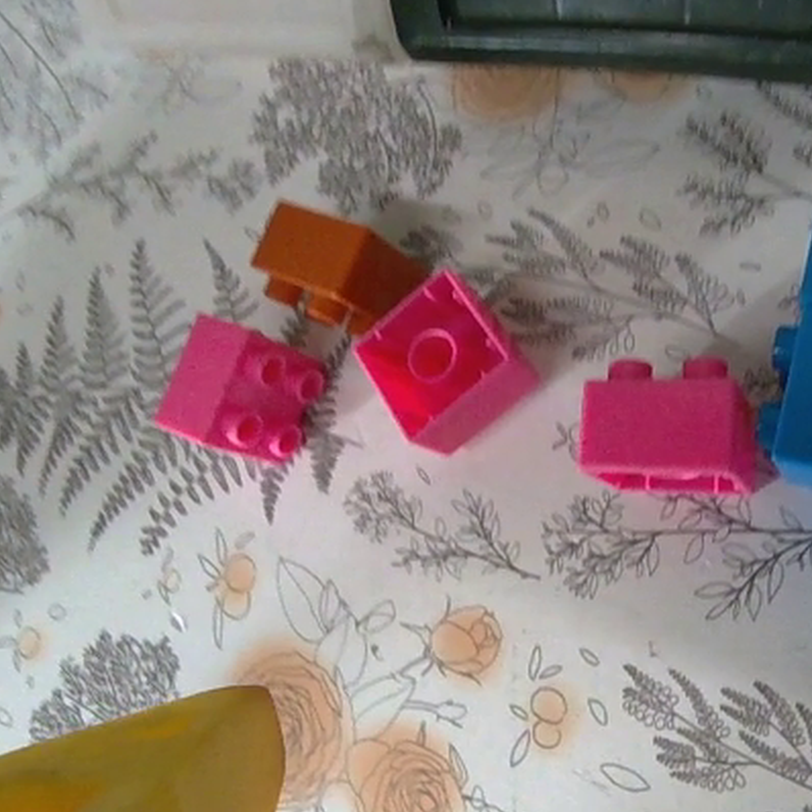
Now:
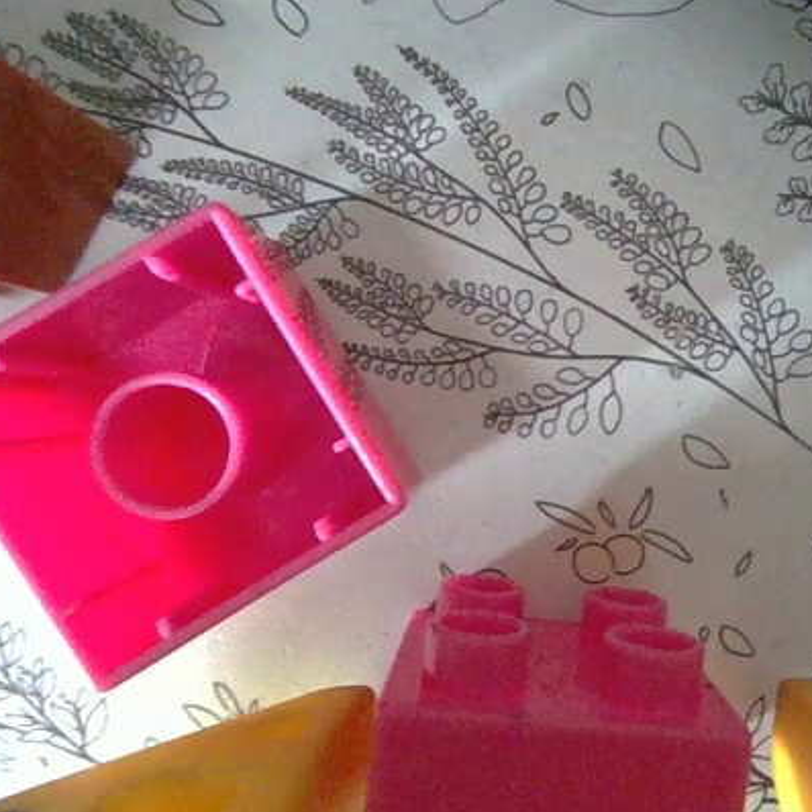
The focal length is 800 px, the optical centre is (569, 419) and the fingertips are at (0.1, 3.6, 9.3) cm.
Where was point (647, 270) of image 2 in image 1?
[640, 275]
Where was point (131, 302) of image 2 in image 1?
[420, 308]
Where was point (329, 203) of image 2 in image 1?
[503, 278]
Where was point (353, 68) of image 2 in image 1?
[510, 223]
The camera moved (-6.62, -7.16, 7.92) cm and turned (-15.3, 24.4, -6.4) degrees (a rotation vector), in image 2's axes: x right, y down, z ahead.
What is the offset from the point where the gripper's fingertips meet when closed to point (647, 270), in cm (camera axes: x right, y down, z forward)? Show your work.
Same point in image 1: (640, 275)
Lens distortion: small
Without the rotation = (640, 275) rotated by (15.3, -24.4, 6.4) degrees = (309, 9)
Parallax in x = 309 - 647 = -338 px
Pixels from centre = 309 - 569 = -260 px
Depth = (focal length * move right - pixels from centre * move ahead) / parallax = (800 * (-6.62) - (-260) * 7.92) / (-338) = (-5296 - (-2059.2)) / (-338) = -3236.8 / (-338) = 9.6 cm
Right of the camera = (x - centre x) * depth / focal length = (647 - 569) * 9.6 / 800 = 0.9 cm
Down from the camera = (y - centre y) * depth / focal length = (270 - 419) * 9.6 / 800 = -1.8 cm
Offset = (right, down, depth) - fingertips = (0.9, -1.8, 9.6) - (0.1, 3.6, 9.3) = (0.8, -5.4, 0.3) cm
Between the fingers? no
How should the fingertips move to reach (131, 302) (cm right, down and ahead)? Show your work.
Same point in image 1: (420, 308)
Lens distortion: small
Without the rotation = (420, 308) rotated by (15.3, -24.4, 6.4) degrees = (6, -21)
Parallax in y = -21 - 302 = -323 px
Pixels from centre = -21 - 419 = -440 px
Depth = (focal length * move down - pixels from centre * move ahead) / parallax = (800 * (-7.16) - (-440) * 7.92) / (-323) = (-5728 - (-3484.8)) / (-323) = -2243.2 / (-323) = 6.9 cm
Right of the camera = (x - centre x) * depth / focal length = (131 - 569) * 6.9 / 800 = -3.8 cm
Down from the camera = (y - centre y) * depth / focal length = (302 - 419) * 6.9 / 800 = -1.0 cm
Offset = (right, down, depth) - fingertips = (-3.8, -1.0, 6.9) - (0.1, 3.6, 9.3) = (-3.9, -4.6, -2.4) cm
Between the fingers? no
